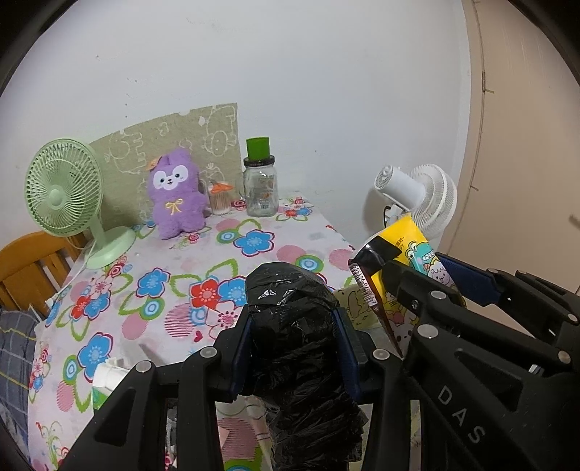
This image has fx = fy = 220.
Report the depth value at the floral tablecloth at (x=174, y=261). Answer: Maybe 40.5cm.
Depth reading at the crumpled black plastic bag at (x=297, y=347)? Answer: Around 9.4cm.
What distance is the point at (x=324, y=403) from the camera at? Answer: I'd say 9.2cm.
I want to know how far the point at (x=279, y=75) is from the camera. Answer: Close to 46.0cm.
What distance is there between the point at (x=324, y=403) and the floral tablecloth at (x=174, y=261)? Answer: Around 40.8cm.
The point at (x=208, y=120) and the point at (x=377, y=229): which is further from the camera? Answer: That's the point at (x=377, y=229).
What's the camera's distance to the point at (x=137, y=272)? Answer: It's roughly 37.8cm from the lens.
Judging by depth only, is the point at (x=363, y=229) nearer to the viewer than the point at (x=233, y=338)? Yes or no? Answer: no
